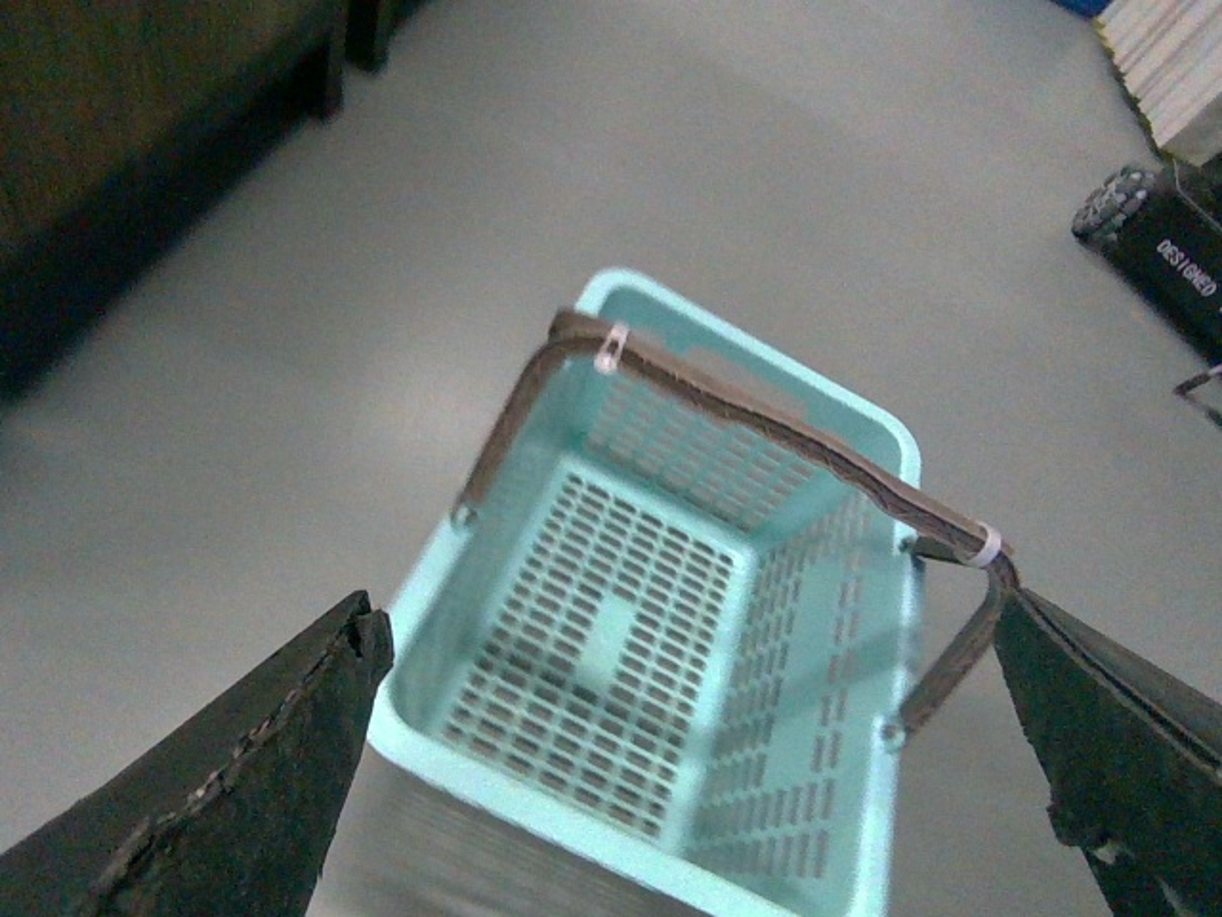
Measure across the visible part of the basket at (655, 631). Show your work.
Physical size ≈ 26.2 cm
Opposite edges: (466, 492), (890, 720)
Size in the image = √((890 - 466)² + (720 - 492)²) = 481 px
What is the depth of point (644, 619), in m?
0.644
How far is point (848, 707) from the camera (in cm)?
45.5
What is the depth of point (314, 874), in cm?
8.5
